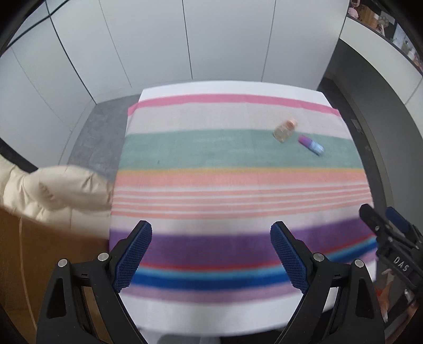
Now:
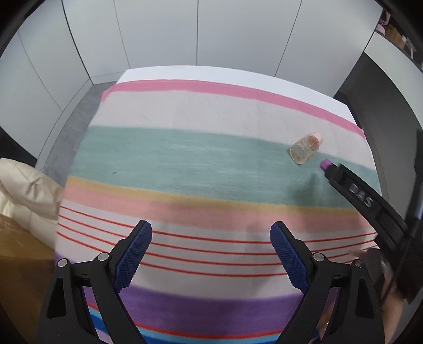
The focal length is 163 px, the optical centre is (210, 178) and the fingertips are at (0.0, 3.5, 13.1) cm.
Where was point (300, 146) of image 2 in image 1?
[280, 129]
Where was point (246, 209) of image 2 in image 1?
[249, 172]
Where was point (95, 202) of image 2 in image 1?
[145, 182]
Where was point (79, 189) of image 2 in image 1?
[131, 176]
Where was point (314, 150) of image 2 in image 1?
[292, 131]
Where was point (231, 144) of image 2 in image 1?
[233, 135]
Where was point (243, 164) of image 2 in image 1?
[243, 146]
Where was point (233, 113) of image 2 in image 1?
[231, 114]
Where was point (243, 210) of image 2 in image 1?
[248, 173]
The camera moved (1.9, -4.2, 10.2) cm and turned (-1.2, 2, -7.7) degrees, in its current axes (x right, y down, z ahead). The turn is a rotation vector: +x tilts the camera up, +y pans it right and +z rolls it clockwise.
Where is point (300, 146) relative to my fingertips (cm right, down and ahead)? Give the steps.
Same point in image 1: (280, 129)
Lens distortion: too large to triangulate
Estimated depth ≈ 18.7 cm
Right of the camera ≈ 11.9 cm
Down from the camera ≈ -4.2 cm
Offset = (right, down, depth) − fingertips = (11.9, -4.2, 18.7) − (0.0, 3.5, 13.1) = (11.9, -7.7, 5.6) cm
If I closed now, would that point be between the fingertips? no
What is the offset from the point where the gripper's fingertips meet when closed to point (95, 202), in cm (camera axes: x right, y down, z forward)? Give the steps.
Same point in image 1: (145, 182)
Lens distortion: too large to triangulate
Estimated depth ≈ 16.2 cm
Right of the camera ≈ -14.1 cm
Down from the camera ≈ 2.9 cm
Offset = (right, down, depth) − fingertips = (-14.1, 2.9, 16.2) − (0.0, 3.5, 13.1) = (-14.1, -0.6, 3.1) cm
If I closed now, would that point be between the fingertips? no
